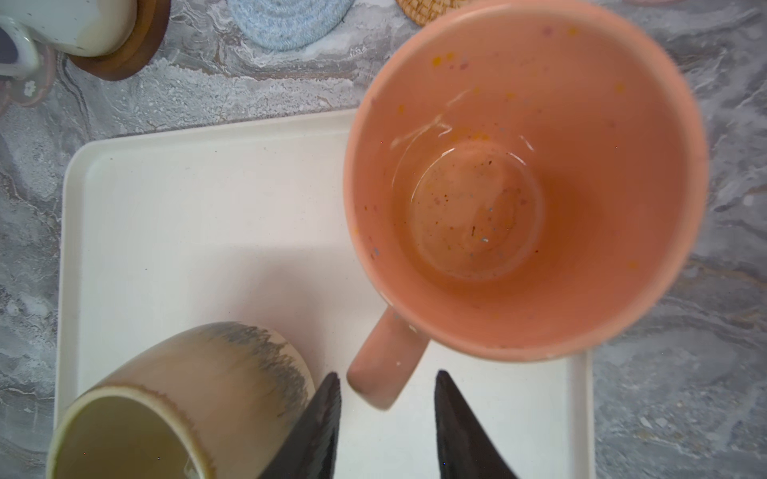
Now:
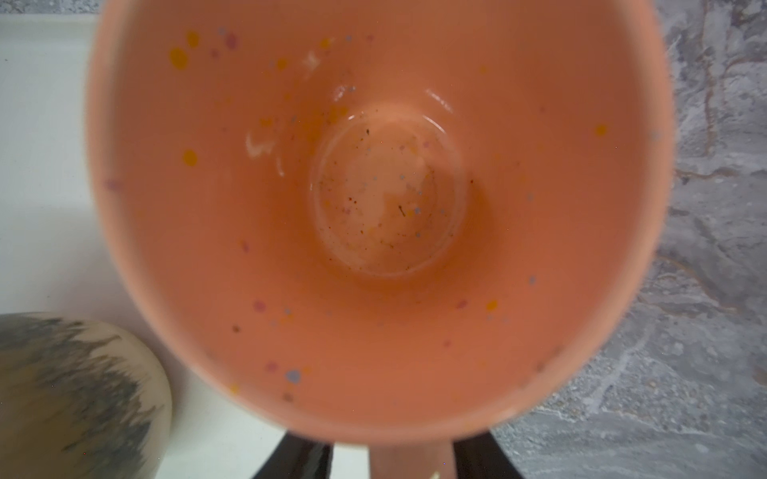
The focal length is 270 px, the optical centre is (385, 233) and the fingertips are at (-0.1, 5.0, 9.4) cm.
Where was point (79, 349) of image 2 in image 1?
[274, 348]
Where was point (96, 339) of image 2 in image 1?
[279, 342]
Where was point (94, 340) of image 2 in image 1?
[278, 343]
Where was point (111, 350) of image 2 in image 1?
[287, 351]
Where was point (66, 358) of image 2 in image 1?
[269, 354]
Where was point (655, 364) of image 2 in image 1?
out of view
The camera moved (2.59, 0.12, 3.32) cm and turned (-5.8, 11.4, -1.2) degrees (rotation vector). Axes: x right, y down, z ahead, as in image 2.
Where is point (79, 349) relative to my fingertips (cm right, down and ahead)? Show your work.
Match in image 1: (274, 348)
Lens distortion: small
Corrected for the turn = (274, 348) rotated by (5.8, -11.4, 1.2) degrees = (208, 324)
Disparity in x = 208 - 79 = 129 px
Pixels from centre = 208 - 385 = -177 px
Depth = (focal length * move right - pixels from centre * move ahead) / disparity = (270 * 2.59 - (-177) * 3.32) / 129 = (699.3 - (-587.64)) / 129 = 1286.94 / 129 = 10.0 cm
Right of the camera ~ -11.4 cm
Down from the camera ~ 4.0 cm
From the fingertips = (right, down, depth) - fingertips = (-11.4, 4.0, 10.0) - (-0.1, 5.0, 9.4) = (-11.3, -1.0, 0.6) cm
Between the fingers? no
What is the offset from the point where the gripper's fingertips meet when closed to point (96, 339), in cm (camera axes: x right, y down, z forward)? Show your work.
Match in image 1: (279, 342)
Lens distortion: small
Corrected for the turn = (279, 342) rotated by (5.8, -11.4, 1.2) degrees = (214, 318)
Disparity in x = 214 - 96 = 118 px
Pixels from centre = 214 - 385 = -171 px
Depth = (focal length * move right - pixels from centre * move ahead) / disparity = (270 * 2.59 - (-171) * 3.32) / 118 = (699.3 - (-567.72)) / 118 = 1267.02 / 118 = 10.7 cm
Right of the camera ~ -11.5 cm
Down from the camera ~ 4.0 cm
From the fingertips = (right, down, depth) - fingertips = (-11.5, 4.0, 10.7) - (-0.1, 5.0, 9.4) = (-11.4, -1.0, 1.3) cm
Between the fingers? no
